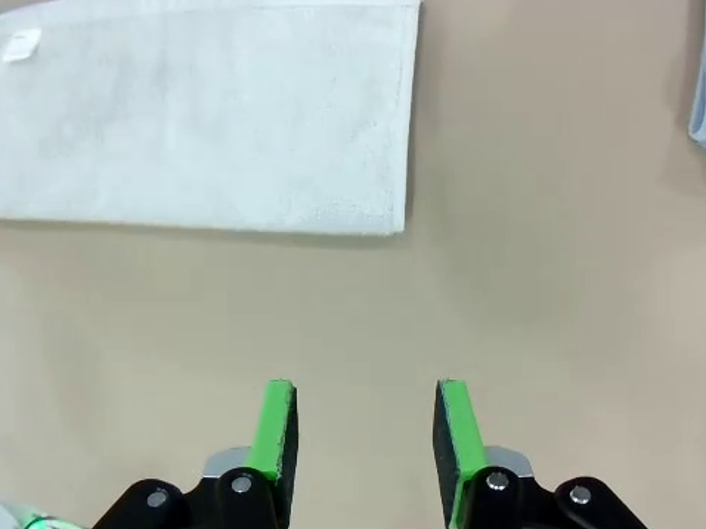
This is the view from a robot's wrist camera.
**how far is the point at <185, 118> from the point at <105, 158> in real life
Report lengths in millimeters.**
70 millimeters

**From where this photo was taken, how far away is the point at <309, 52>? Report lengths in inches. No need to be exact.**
13 inches

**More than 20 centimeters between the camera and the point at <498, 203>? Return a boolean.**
True

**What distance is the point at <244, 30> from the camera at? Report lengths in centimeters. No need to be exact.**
33 centimeters

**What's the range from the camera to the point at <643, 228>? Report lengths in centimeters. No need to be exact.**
32 centimeters

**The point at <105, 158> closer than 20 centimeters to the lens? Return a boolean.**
False

